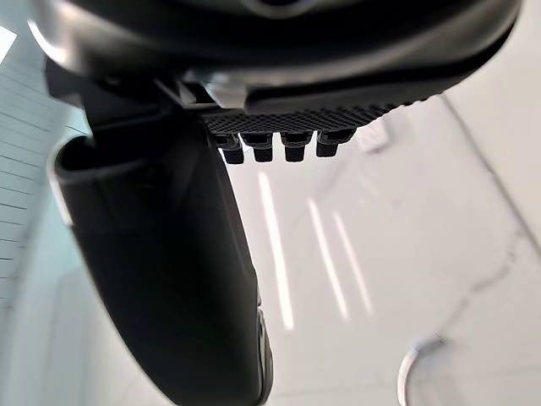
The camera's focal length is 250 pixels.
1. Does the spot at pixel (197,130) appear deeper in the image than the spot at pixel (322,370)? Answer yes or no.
No
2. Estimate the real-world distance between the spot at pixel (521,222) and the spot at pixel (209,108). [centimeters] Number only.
66.6
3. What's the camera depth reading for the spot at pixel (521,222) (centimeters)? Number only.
49.9
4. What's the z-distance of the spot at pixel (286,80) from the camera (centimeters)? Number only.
5.3
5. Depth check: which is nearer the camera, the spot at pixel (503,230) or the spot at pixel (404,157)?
spot at pixel (503,230)
